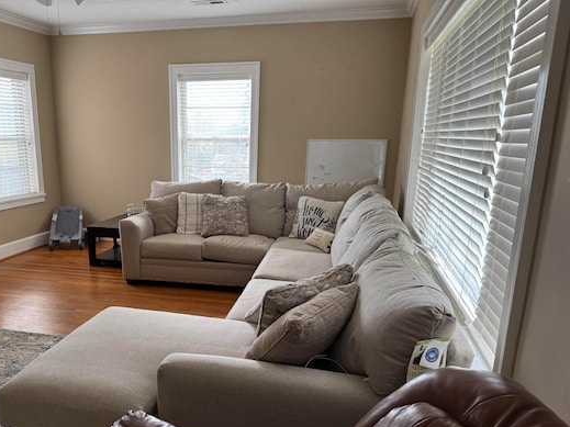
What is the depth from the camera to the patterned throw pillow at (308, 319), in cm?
165.7
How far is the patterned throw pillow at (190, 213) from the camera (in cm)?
455.9
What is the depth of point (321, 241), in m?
4.047
